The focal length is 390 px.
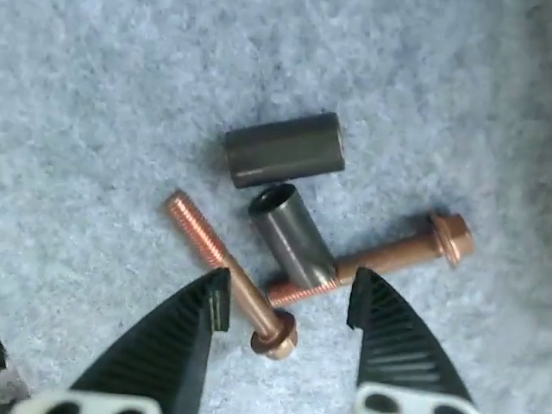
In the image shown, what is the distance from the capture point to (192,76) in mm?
114

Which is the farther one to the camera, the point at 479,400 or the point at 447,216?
the point at 479,400

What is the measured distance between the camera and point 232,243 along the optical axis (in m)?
0.142

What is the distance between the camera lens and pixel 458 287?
0.485 ft

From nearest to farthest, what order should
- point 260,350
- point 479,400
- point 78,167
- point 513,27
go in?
point 513,27 < point 78,167 < point 260,350 < point 479,400

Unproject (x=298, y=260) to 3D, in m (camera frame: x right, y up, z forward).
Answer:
(0.006, -0.017, 0.128)

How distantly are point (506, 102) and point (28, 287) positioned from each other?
0.182 m

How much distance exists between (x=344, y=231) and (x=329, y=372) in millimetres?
73

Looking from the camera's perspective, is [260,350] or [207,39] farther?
[260,350]

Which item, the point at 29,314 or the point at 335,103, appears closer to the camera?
the point at 335,103

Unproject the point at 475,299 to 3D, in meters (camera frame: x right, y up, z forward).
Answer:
(0.074, -0.036, 0.150)

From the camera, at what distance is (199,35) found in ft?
0.356

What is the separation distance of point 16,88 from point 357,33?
0.333 feet

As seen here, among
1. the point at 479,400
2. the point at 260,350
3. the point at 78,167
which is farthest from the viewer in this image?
the point at 479,400

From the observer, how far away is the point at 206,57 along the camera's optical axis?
0.365 feet

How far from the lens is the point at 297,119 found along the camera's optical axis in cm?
11.4

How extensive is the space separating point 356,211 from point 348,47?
53 mm

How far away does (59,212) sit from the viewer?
5.39 inches

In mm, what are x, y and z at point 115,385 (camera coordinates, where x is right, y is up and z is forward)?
(-34, -36, 79)

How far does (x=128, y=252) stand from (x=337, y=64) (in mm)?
99

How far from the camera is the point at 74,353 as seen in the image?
0.171 meters

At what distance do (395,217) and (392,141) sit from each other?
28 mm

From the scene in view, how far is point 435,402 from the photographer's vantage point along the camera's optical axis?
0.077 m
